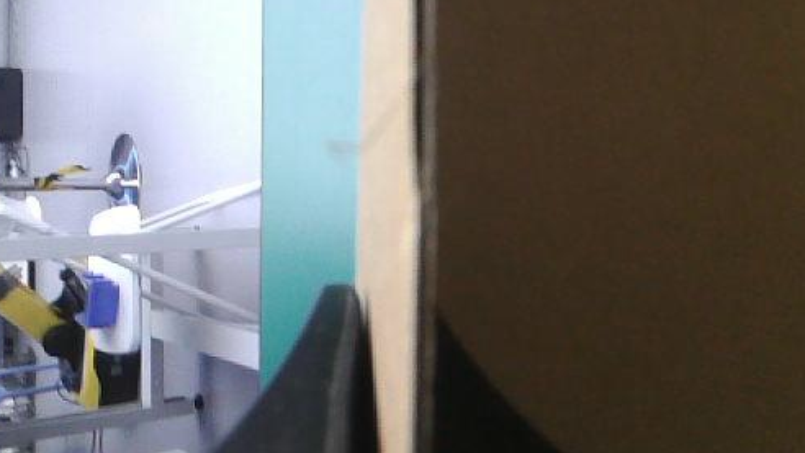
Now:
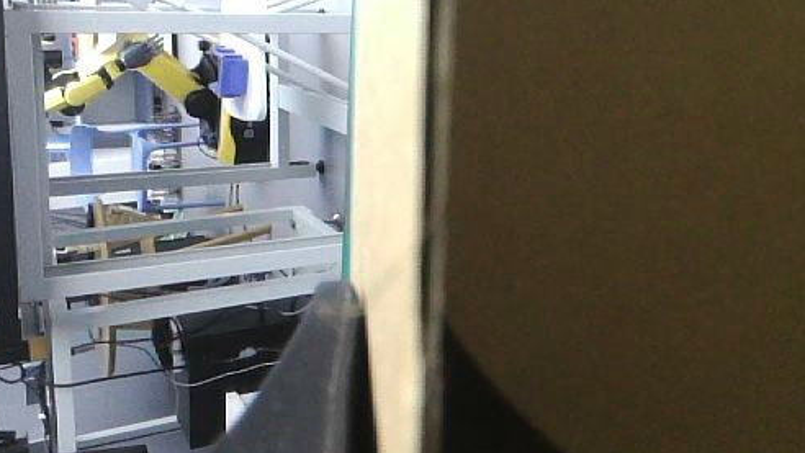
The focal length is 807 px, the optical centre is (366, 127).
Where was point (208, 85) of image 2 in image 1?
[72, 317]
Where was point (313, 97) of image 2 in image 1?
[189, 321]
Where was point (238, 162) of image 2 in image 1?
[102, 405]
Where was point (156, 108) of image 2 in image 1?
[7, 352]
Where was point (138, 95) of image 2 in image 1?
out of view
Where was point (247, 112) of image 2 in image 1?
[116, 343]
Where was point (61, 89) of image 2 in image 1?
out of view
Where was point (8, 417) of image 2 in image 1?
out of view
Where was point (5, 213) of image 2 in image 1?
out of view
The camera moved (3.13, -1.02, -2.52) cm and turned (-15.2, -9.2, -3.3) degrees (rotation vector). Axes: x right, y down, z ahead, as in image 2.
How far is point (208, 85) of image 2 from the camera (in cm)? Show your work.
Match in image 1: (72, 317)
Lens distortion: small
Corrected for the turn = (72, 317) rotated by (15.2, 9.2, 3.3) degrees = (214, 83)
Parallax in x = 214 - 208 = 6 px, too small to triangulate
Depth ≈ 388.3 cm
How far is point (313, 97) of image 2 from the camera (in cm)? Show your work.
Match in image 1: (189, 321)
Lens distortion: small
Corrected for the turn = (189, 321) rotated by (15.2, 9.2, 3.3) degrees = (320, 95)
Parallax in x = 320 - 313 = 7 px, too small to triangulate
Depth ≈ 310.6 cm
